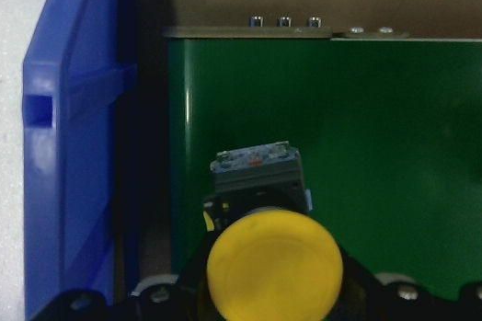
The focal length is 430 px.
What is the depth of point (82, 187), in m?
0.19
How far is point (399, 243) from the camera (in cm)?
22.1
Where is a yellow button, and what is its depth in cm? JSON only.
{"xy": [276, 263], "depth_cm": 11.5}
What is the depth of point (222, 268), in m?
0.12
